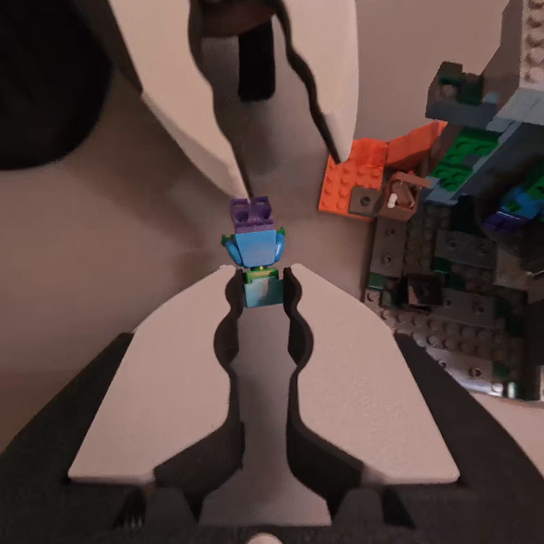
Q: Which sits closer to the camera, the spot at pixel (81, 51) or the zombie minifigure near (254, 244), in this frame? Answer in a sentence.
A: Checking the spot at pixel (81, 51) against the zombie minifigure near (254, 244), the one with less depth is the zombie minifigure near (254, 244).
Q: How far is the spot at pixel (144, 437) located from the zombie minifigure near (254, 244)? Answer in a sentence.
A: The Euclidean distance from the spot at pixel (144, 437) to the zombie minifigure near (254, 244) measures 3.3 inches.
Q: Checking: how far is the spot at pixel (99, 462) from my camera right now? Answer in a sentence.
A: Looking through the camera, the spot at pixel (99, 462) is about 2.5 inches away.
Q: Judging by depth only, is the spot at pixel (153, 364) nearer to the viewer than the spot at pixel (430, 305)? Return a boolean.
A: true
